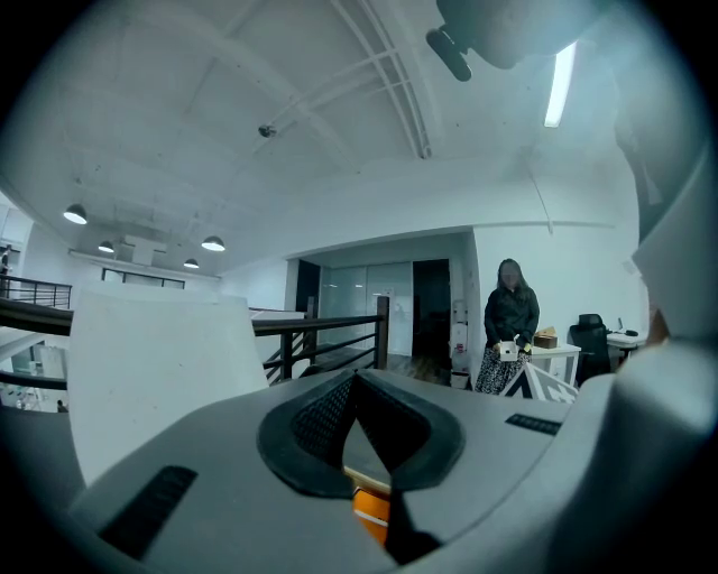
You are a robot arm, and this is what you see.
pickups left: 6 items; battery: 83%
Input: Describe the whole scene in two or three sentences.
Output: This is a wide, fisheye view of a bright indoor space with a high white ceiling, hanging lamps and a dark railing. A person with long hair and dark clothes stands on the right near a white desk and a black office chair. In the foreground is a grey surface with dark gripper fingers and something orange between them.
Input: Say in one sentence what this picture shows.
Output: It shows a fisheye view over dark gripper fingers in a white, open office-like room, with a person standing by a desk in the background.
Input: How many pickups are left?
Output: 6 items
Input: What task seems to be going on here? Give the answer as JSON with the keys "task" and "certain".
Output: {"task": "unclear; a gripper is in the foreground with an orange item between its fingers, while a person stands holding a light-coloured object", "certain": false}
Input: What distance is the spot at pixel (442,290) from the camera at?
Output: 3.87m.
